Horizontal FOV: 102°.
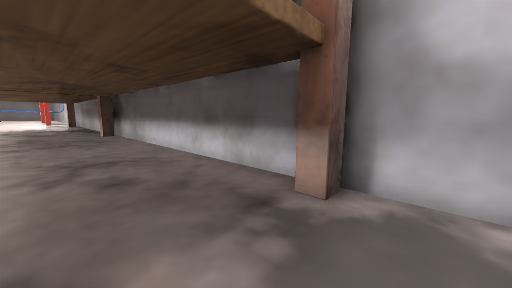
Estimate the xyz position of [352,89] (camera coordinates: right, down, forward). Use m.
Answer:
(0.142, -0.080, 0.310)

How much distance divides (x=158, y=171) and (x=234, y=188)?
186 millimetres

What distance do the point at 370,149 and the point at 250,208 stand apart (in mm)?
190

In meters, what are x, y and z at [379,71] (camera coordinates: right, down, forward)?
(0.167, -0.098, 0.285)

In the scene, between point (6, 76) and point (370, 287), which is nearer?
point (370, 287)

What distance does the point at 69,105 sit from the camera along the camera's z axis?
1813 millimetres

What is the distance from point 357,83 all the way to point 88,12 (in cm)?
31.9

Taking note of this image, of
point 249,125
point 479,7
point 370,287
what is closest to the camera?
point 370,287

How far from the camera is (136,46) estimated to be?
0.903ft

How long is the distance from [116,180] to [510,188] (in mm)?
519

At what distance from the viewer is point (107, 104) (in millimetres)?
1052

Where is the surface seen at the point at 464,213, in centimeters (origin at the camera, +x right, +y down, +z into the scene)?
(23.9, 8.0, 24.1)

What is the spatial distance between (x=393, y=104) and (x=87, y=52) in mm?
434

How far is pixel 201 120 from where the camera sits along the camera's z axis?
0.580 m

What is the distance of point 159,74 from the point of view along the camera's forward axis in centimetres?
46.4

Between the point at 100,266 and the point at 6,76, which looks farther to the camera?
the point at 6,76

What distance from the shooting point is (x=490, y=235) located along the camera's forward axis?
0.664 ft

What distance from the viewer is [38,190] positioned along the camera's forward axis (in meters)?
0.308

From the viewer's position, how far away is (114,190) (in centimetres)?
31.1

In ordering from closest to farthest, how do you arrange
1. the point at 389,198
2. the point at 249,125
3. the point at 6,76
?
the point at 389,198 → the point at 249,125 → the point at 6,76

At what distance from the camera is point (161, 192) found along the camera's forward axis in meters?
0.305

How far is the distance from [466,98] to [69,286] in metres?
0.393
